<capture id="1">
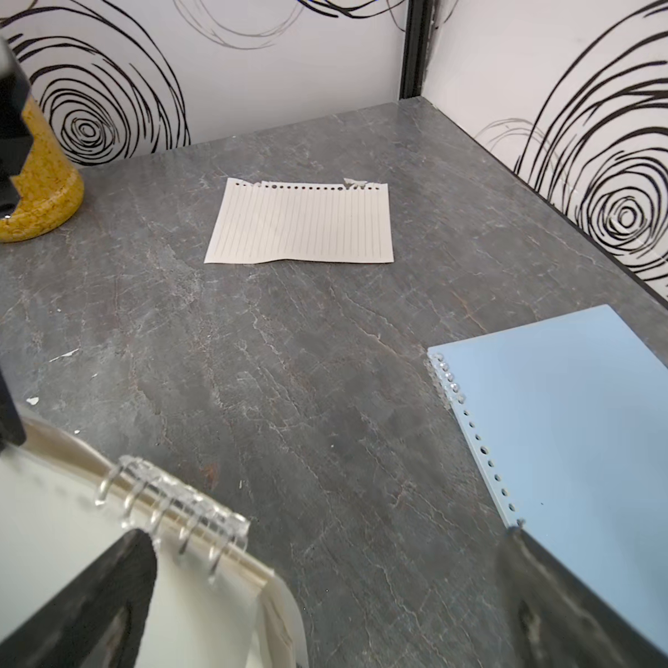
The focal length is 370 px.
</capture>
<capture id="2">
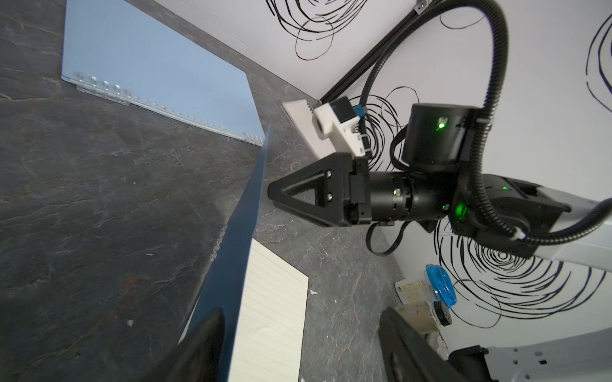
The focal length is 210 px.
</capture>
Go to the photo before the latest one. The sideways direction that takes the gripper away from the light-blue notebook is left.
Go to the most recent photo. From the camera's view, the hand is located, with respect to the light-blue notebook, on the right.
